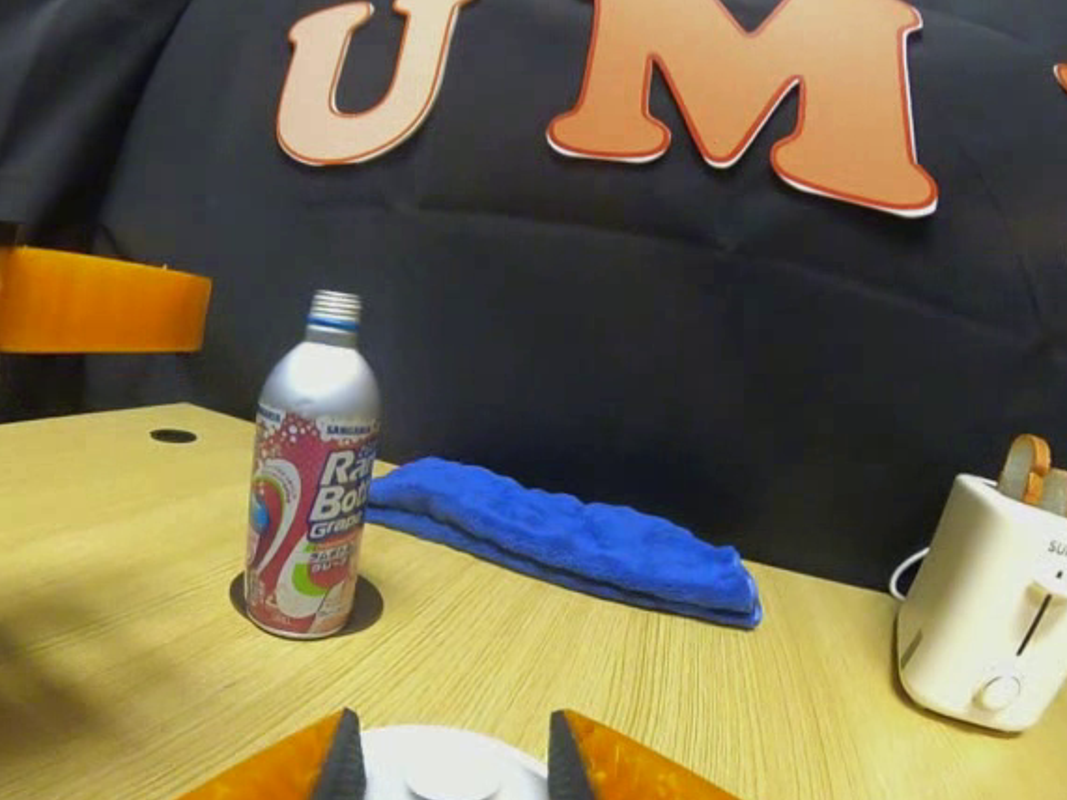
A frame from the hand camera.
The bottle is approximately 6.1 cm in width.
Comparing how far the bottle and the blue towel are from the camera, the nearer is the bottle.
